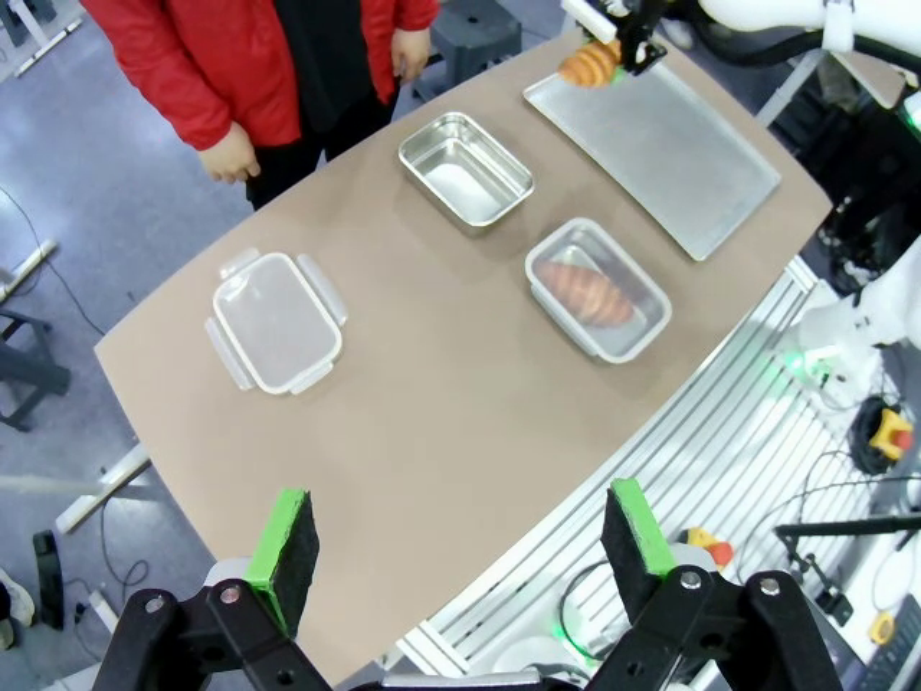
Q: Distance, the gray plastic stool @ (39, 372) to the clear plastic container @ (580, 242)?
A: 167.6 centimetres
